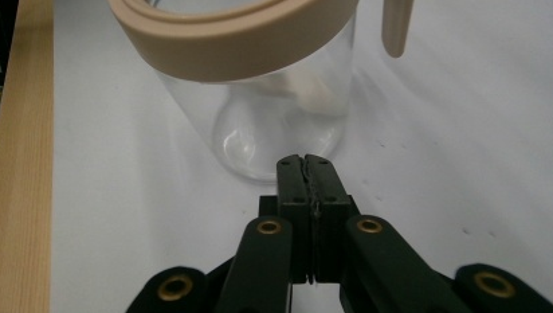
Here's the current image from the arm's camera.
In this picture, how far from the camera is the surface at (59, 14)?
26.6 cm
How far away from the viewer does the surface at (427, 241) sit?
12.5 cm
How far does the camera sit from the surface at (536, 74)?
15.7 cm
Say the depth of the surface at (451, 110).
15.4 cm
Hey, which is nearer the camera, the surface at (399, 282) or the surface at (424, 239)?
the surface at (399, 282)
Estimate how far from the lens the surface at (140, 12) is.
7.8 cm
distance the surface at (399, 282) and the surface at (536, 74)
17.2 cm
